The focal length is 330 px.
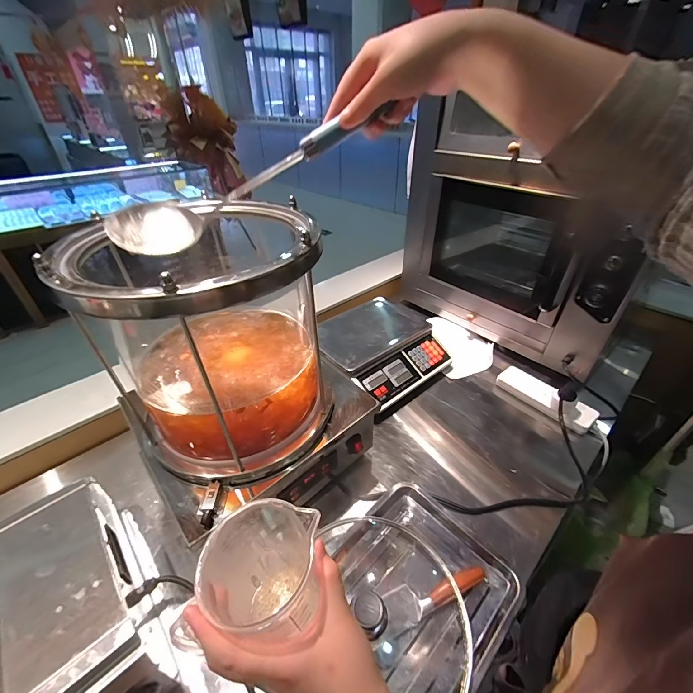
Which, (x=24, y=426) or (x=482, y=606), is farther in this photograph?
(x=24, y=426)

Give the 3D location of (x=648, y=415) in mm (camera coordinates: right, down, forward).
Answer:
(1024, 232, 1122)

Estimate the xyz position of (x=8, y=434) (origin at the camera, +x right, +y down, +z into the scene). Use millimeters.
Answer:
(-756, 198, 741)

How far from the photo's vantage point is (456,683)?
16.85 inches

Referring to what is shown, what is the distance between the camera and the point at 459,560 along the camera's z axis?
1.850 ft

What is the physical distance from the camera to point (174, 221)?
38.7 centimetres

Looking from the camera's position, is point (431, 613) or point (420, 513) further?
point (420, 513)

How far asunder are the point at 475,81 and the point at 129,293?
1.200ft

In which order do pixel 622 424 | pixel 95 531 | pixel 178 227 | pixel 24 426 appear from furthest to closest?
pixel 622 424, pixel 24 426, pixel 95 531, pixel 178 227

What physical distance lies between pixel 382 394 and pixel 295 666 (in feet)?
2.029

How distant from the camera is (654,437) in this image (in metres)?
1.090

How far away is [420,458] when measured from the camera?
73.2 centimetres

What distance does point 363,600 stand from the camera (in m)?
0.456

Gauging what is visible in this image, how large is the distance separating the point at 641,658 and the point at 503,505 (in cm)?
47.6

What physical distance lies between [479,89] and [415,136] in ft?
2.420

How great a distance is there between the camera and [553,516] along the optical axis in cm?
63.4

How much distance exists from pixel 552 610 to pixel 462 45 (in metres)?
0.607

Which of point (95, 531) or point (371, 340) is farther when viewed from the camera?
point (371, 340)

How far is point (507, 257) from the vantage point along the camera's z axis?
1364 mm

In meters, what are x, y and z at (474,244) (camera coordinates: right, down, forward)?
(0.542, -0.432, 1.405)

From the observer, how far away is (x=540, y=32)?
243 mm

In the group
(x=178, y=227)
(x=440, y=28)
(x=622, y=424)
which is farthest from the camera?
(x=622, y=424)

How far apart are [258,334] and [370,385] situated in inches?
12.81
